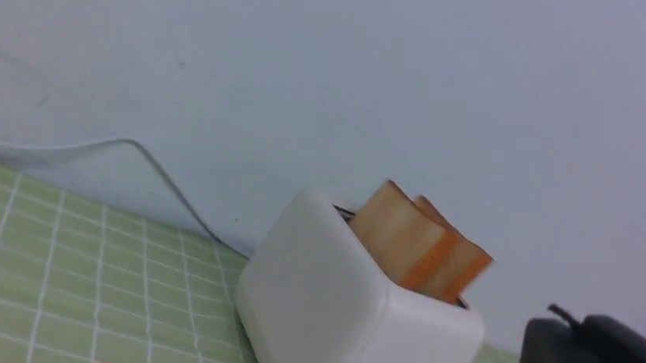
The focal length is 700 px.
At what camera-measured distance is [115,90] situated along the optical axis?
76.0 centimetres

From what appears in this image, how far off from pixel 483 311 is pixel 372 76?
416mm

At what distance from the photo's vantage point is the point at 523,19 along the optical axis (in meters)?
0.849

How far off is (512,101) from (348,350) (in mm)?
477

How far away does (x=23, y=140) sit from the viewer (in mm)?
756

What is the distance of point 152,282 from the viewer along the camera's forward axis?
68.6 cm

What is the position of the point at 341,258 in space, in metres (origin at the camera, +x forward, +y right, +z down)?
(0.577, 0.015, 0.063)

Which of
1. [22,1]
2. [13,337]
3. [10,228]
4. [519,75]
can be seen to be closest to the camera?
[13,337]

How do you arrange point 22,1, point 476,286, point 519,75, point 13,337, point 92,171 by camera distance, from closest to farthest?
point 13,337 → point 22,1 → point 92,171 → point 519,75 → point 476,286

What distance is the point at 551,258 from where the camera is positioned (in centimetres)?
102.9

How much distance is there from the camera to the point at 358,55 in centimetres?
81.6

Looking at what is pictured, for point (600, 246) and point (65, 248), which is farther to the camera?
point (600, 246)

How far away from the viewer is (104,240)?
712 mm

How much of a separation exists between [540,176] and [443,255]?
16.92 inches

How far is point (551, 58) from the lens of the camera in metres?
0.882

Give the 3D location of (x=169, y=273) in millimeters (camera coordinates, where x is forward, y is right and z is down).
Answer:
(724, -159, 96)

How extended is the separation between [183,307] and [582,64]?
0.576 m

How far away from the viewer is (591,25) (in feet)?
2.880

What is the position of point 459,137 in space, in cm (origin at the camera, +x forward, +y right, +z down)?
(89.9, 17.2, -5.5)

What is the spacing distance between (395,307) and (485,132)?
1.427ft

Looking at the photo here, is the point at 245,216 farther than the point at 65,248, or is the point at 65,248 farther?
the point at 245,216

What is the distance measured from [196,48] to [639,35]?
0.550 meters

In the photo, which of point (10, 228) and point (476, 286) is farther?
point (476, 286)
